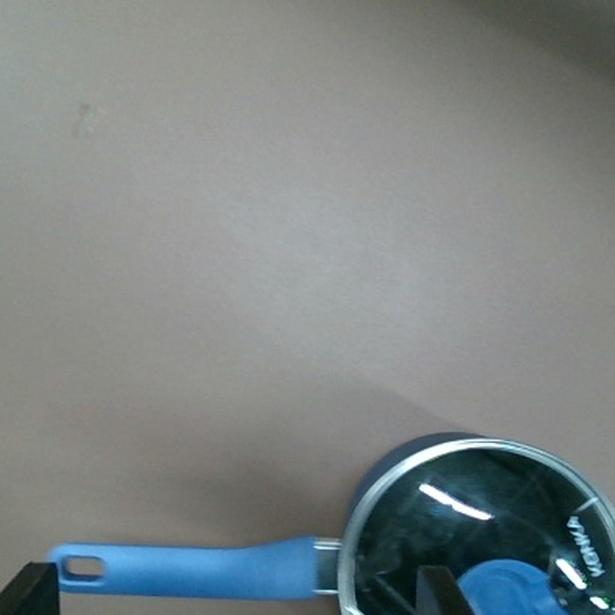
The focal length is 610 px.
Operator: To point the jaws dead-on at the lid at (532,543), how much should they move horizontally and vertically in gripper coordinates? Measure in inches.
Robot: It's 6.3in to the right and 2.7in down.
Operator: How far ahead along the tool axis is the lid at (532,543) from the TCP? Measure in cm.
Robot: 18.6cm along the approach axis.
